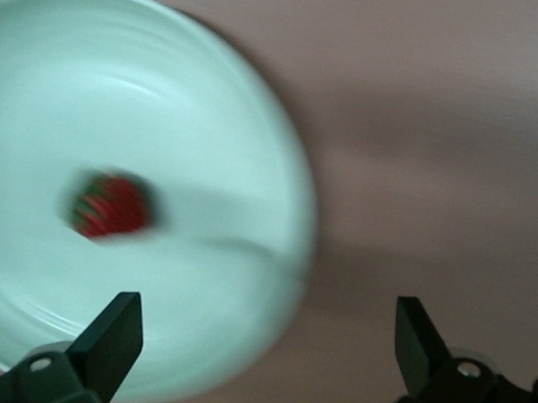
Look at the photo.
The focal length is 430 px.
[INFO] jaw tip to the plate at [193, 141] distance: 86 mm.
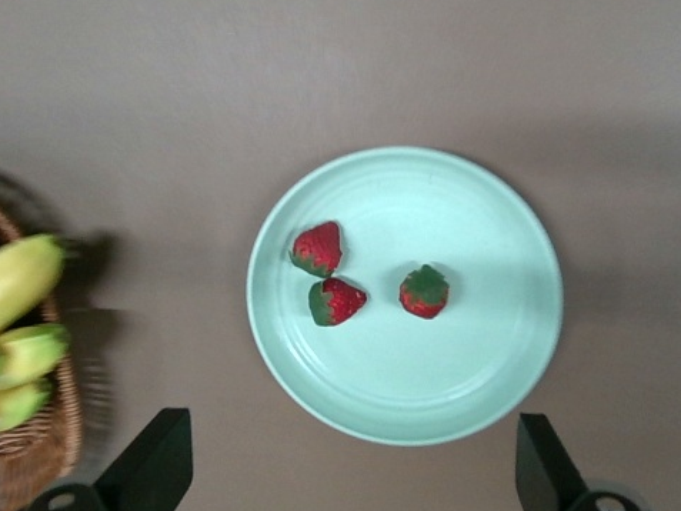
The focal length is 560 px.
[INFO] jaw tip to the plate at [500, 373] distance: 218 mm.
